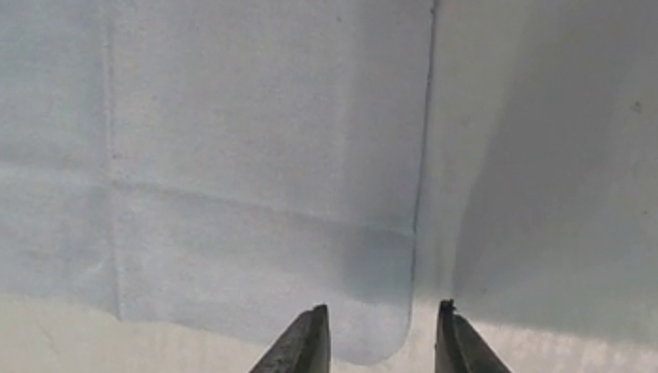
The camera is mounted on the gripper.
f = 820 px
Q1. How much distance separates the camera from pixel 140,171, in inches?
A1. ~6.6 inches.

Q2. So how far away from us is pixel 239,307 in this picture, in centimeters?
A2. ~17.1 centimeters.

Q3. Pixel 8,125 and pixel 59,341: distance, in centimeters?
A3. ~5.1 centimeters.

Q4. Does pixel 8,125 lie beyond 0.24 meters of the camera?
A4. No.

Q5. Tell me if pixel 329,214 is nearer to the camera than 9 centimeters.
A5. No.

